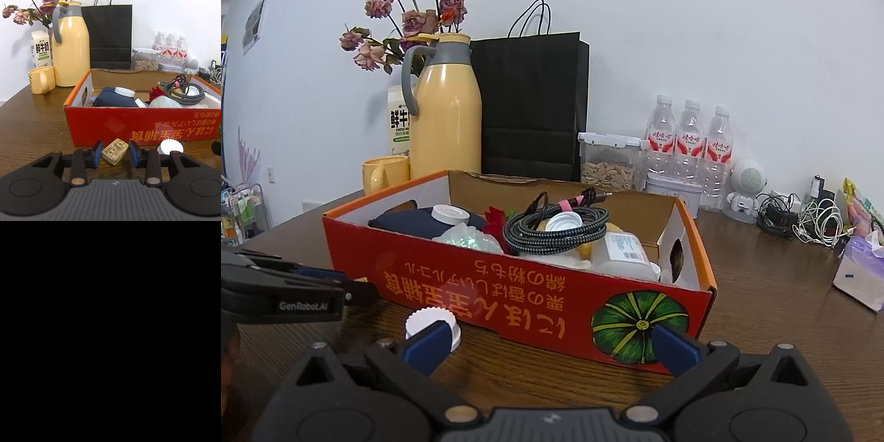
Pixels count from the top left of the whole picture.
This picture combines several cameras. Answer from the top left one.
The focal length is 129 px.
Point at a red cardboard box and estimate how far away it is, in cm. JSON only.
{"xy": [100, 124], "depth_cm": 16.6}
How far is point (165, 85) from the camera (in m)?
0.258
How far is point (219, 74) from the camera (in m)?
0.569
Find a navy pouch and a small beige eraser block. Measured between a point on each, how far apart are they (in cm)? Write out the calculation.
Navy pouch: pixel (115, 100), depth: about 21.6 cm
Small beige eraser block: pixel (115, 151), depth: about 15.4 cm
Difference in the image plane: about 6.8 cm
Depth difference = 21.6 - 15.4 = 6.2 cm
Total distance = sqrt(difference in the image plane^2 + depth difference^2) = sqrt(6.8^2 + 6.2^2) = 9.2 cm
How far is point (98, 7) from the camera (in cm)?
40.8
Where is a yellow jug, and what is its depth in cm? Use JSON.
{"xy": [70, 48], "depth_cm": 36.3}
